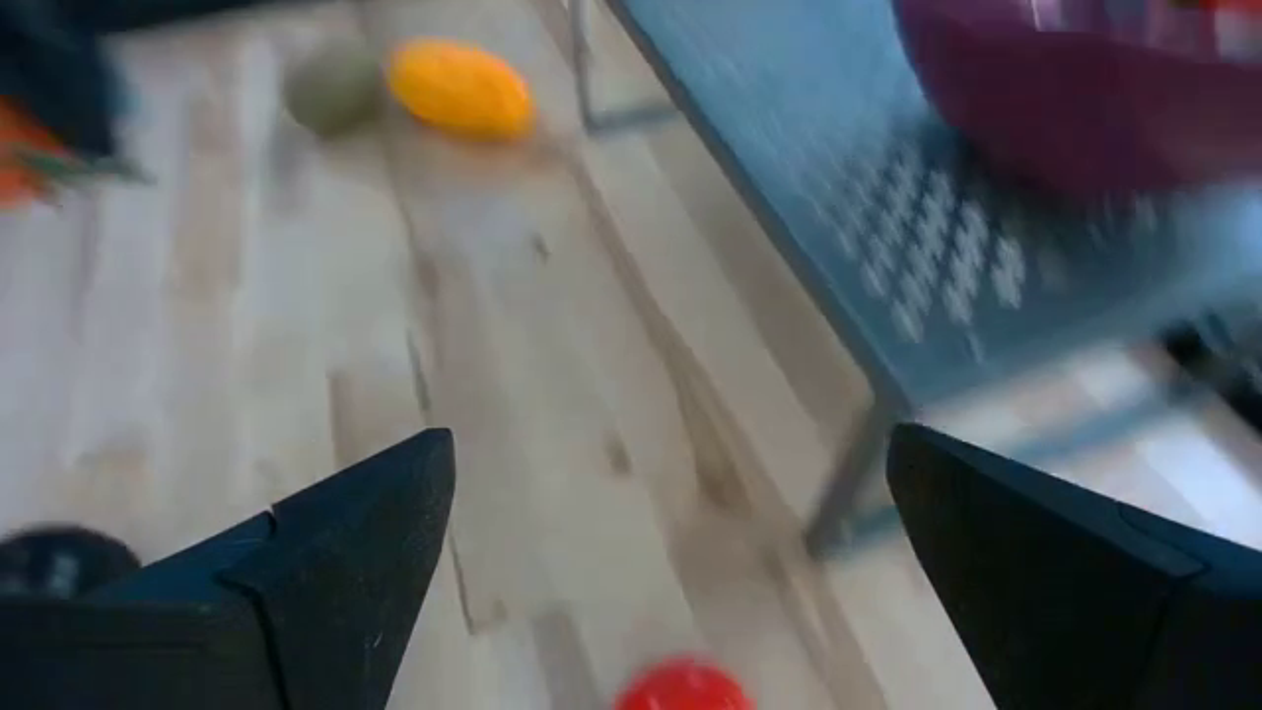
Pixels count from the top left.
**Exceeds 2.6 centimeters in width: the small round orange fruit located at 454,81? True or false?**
true

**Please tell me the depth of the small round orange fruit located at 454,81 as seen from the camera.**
Around 40.8 centimeters.

